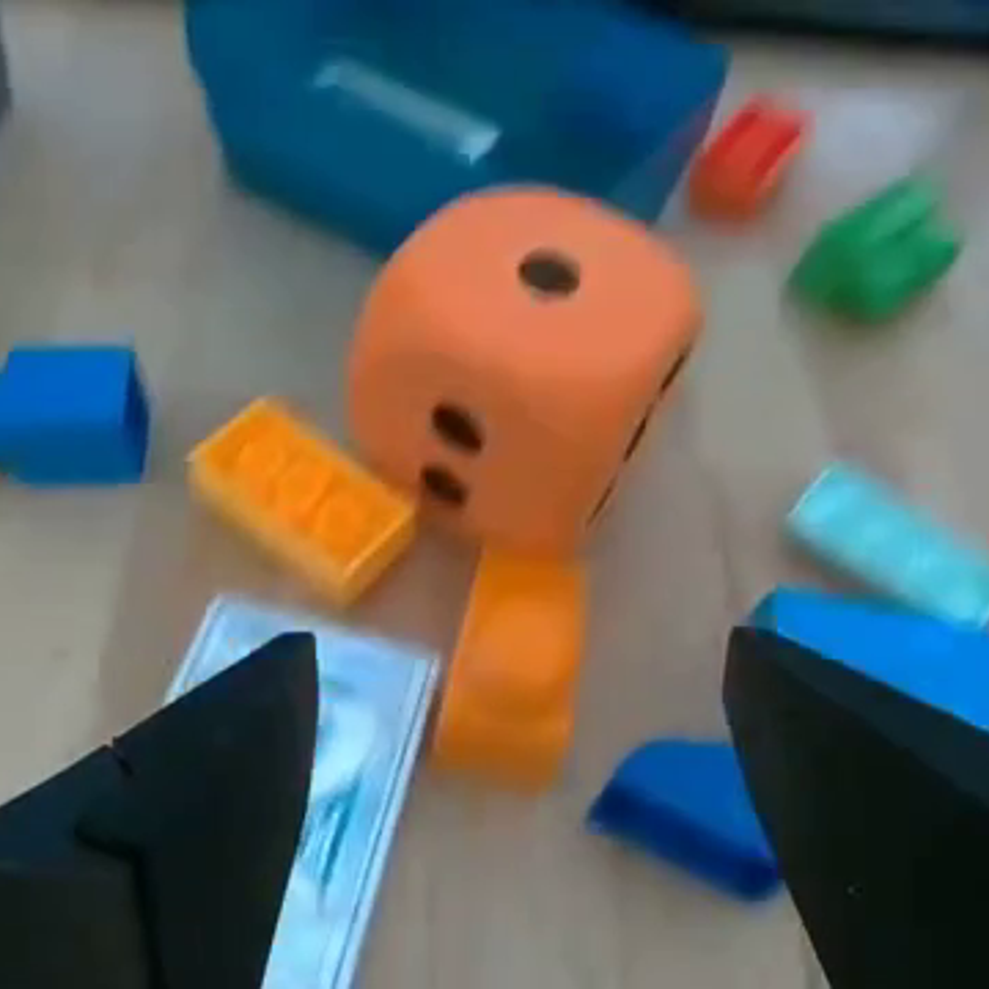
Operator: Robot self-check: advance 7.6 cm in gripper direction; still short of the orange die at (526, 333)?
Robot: yep
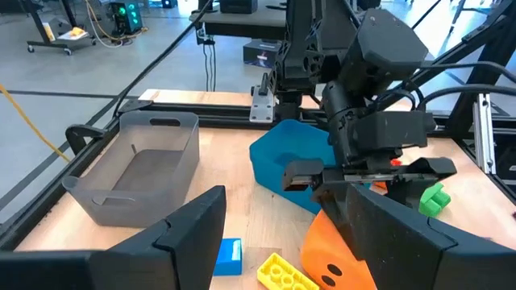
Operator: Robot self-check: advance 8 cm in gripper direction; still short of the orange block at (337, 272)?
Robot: yep
